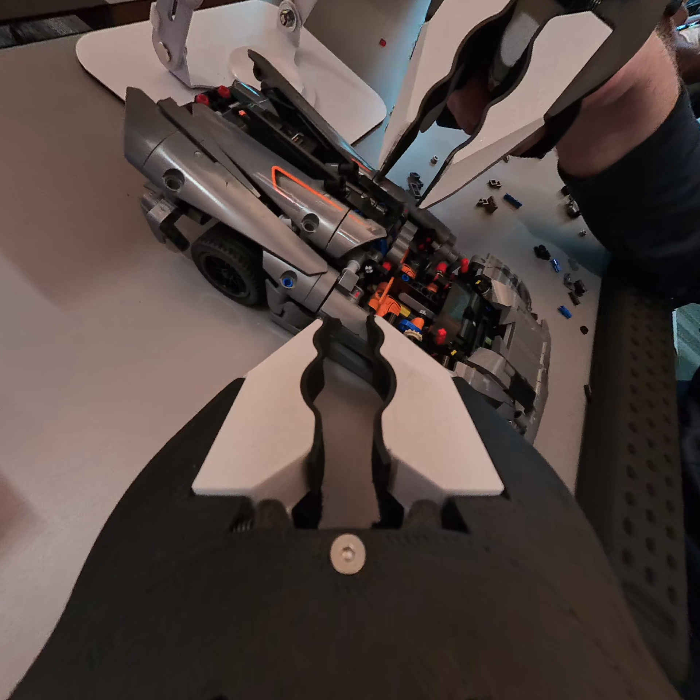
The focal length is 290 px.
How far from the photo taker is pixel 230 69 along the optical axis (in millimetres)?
235

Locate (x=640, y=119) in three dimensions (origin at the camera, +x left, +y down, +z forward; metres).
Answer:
(-0.212, -0.168, 0.214)

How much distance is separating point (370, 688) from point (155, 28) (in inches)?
12.75

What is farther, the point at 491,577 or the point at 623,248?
the point at 623,248

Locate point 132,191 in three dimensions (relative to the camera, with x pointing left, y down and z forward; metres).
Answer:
(0.135, -0.098, 0.182)

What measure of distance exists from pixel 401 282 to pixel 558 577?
0.160 meters

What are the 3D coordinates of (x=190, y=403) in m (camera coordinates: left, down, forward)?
(0.085, 0.028, 0.156)

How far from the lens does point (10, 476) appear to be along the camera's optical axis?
122 millimetres

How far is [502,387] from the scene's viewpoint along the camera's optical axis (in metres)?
0.176

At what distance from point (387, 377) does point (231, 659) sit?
7.3 centimetres

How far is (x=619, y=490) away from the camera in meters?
0.227

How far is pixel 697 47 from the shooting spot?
1.202m

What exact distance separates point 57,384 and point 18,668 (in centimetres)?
10.5

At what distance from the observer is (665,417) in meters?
0.283

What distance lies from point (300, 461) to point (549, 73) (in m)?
0.192

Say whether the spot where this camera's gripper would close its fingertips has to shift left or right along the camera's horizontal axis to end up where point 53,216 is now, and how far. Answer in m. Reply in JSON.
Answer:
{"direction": "left", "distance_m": 0.163}

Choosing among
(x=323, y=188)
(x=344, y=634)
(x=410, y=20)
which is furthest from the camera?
(x=410, y=20)

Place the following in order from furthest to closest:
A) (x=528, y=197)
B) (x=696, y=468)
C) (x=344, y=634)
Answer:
(x=528, y=197), (x=696, y=468), (x=344, y=634)

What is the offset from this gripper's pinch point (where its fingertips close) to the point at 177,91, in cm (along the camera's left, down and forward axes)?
(12.8, -17.5, 6.5)

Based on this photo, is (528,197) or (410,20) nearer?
(528,197)

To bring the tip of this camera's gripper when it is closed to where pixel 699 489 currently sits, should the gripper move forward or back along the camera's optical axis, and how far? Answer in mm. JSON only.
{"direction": "forward", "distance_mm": 141}

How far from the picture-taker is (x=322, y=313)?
0.150 metres

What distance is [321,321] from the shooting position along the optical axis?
0.410ft

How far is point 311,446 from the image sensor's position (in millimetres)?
72

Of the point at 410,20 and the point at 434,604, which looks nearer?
the point at 434,604

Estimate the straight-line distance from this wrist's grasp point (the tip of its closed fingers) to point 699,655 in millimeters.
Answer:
504

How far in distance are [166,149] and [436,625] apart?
0.174m
